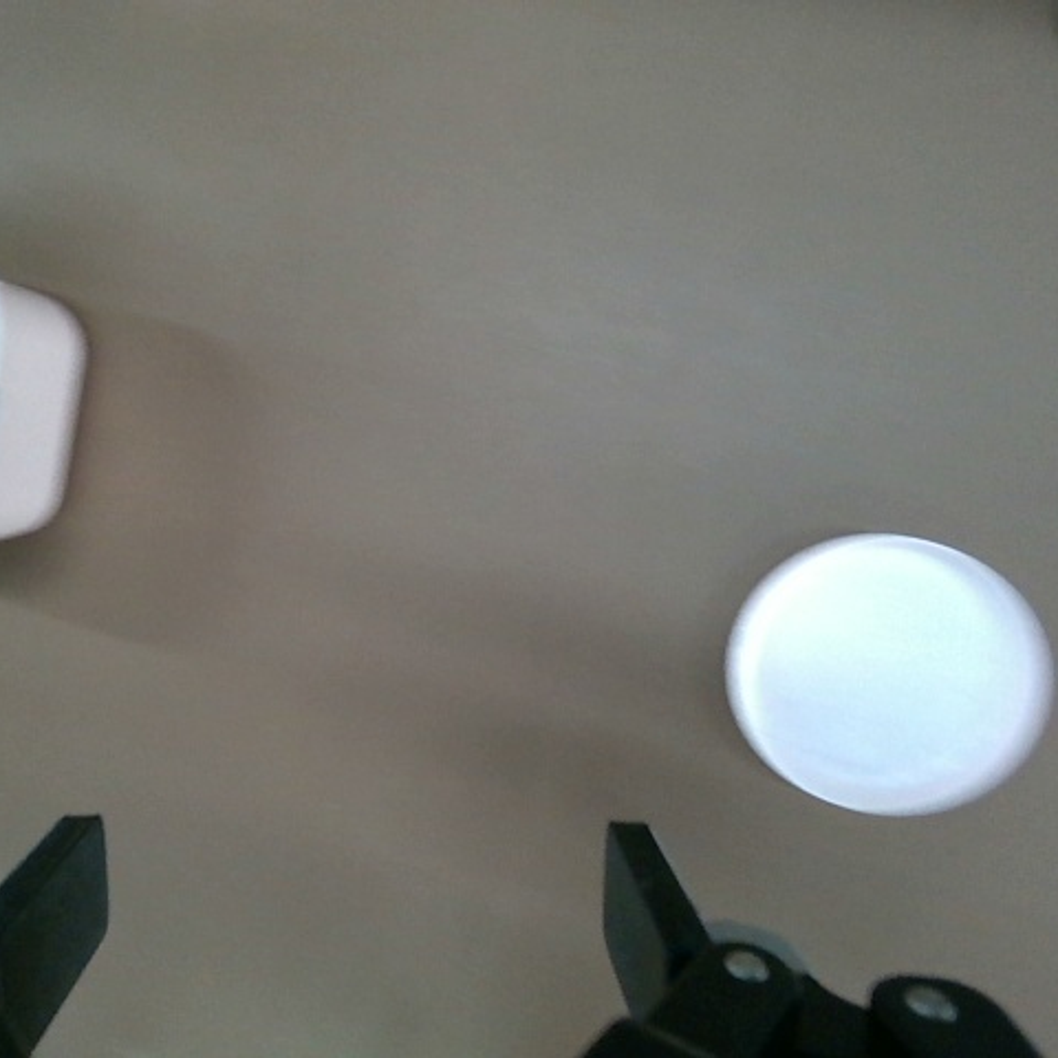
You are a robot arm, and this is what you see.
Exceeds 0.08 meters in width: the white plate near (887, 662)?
Yes.
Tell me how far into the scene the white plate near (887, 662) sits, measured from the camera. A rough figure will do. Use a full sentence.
Seen from the camera, the white plate near (887, 662) lies at a depth of 56 centimeters.
